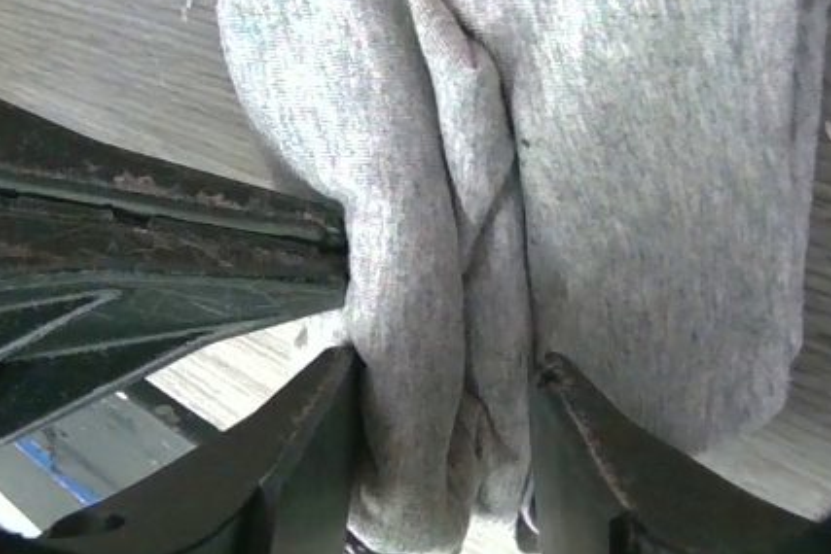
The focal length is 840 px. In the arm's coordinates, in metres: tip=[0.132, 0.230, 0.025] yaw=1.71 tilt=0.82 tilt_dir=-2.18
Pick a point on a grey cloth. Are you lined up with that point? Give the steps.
Grey cloth: pixel (543, 107)
Where the gripper would land if it went straight down: (440, 370)
Error right in the image: about 0.018 m
Error up in the image: about 0.048 m
Image right, in the arm's axes = (cos(yaw), sin(yaw)) = (cos(1.71), sin(1.71)) = (-0.139, 0.990)
Image up, in the arm's axes = (-sin(yaw), cos(yaw)) = (-0.990, -0.139)
Move = error right * image right + error up * image up = 0.018 * (-0.139, 0.990) + 0.048 * (-0.990, -0.139) = (-0.050, 0.011) m
Goal = tip + move = (0.132, 0.230) + (-0.050, 0.011) = (0.082, 0.241) m
Distance to move = sqrt((-0.050)^2 + 0.011^2) = 0.051 m
Lined up (within 0.02 m)? 0.051 >= 0.02, so no
